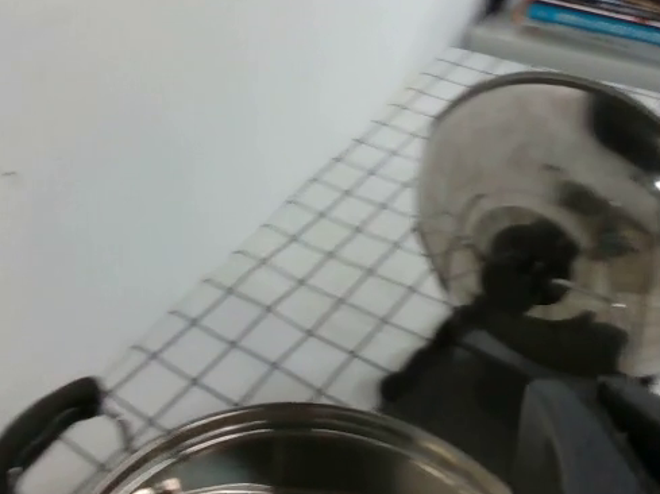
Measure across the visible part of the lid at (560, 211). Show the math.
Real span ≈ 15.2 cm
Opposite edges: (560, 74), (560, 319)
Apparent span = 319 - 74 = 245 px
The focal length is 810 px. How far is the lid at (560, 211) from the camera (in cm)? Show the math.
Depth = focal length * real span / apparent span = 810 * 15.2 / 245 = 50.3 cm
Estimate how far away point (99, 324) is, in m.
0.615
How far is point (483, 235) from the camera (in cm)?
51.3
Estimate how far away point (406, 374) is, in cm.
63.2
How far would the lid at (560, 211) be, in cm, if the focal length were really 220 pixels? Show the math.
Depth = focal length * real span / apparent span = 220 * 15.2 / 245 = 13.6 cm
